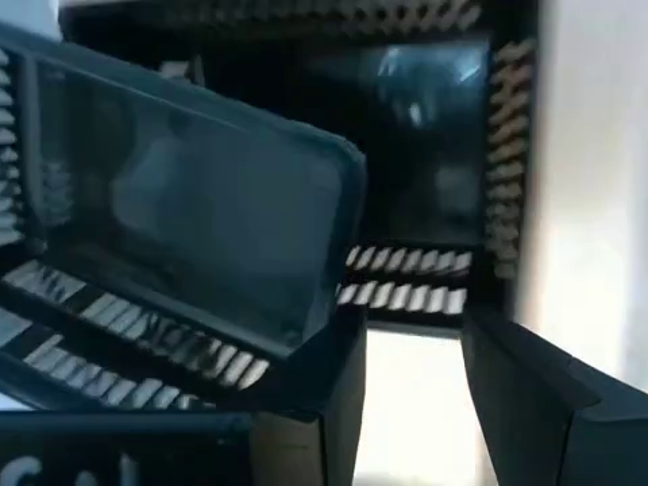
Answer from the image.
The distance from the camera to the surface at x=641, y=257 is 20 centimeters.
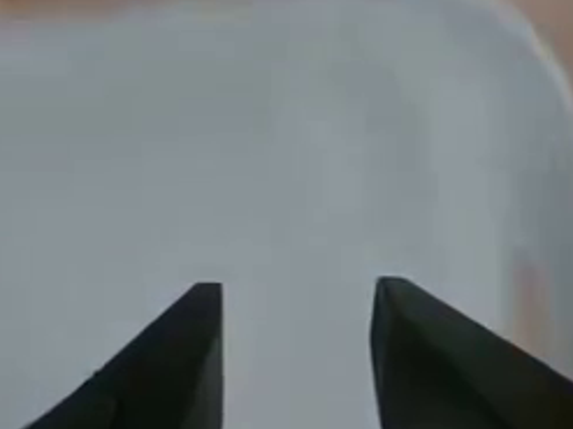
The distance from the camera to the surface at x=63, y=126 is 17 centimeters.
